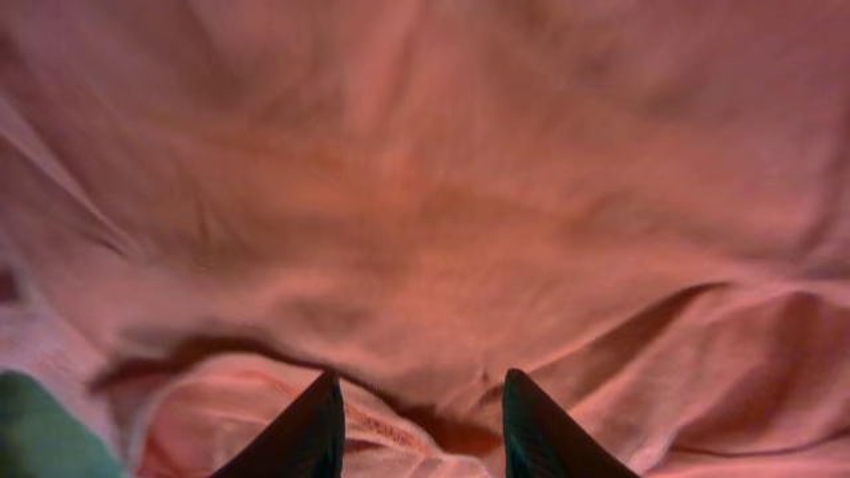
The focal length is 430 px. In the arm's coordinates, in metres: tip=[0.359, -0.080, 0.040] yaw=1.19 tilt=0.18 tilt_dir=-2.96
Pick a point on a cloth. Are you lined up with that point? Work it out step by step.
Cloth: at (420, 194)
Where the gripper would land: (438, 301)
Error right in the image ≈ -0.007 m
Error up in the image ≈ 0.035 m
Image right, in the arm's axes = (cos(yaw), sin(yaw)) = (cos(1.19), sin(1.19)) = (0.372, 0.928)
Image up, in the arm's axes = (-sin(yaw), cos(yaw)) = (-0.928, 0.372)
Move = error right · image right + error up · image up = -0.007 · (0.372, 0.928) + 0.035 · (-0.928, 0.372) = (-0.035, 0.007) m
Target = tip + move = (0.359, -0.080) + (-0.035, 0.007) = (0.324, -0.073) m
Distance to move = √((-0.035)² + 0.007²) = 0.036 m
Lined up (within 0.02 m)? 0.036 ≥ 0.02, so no
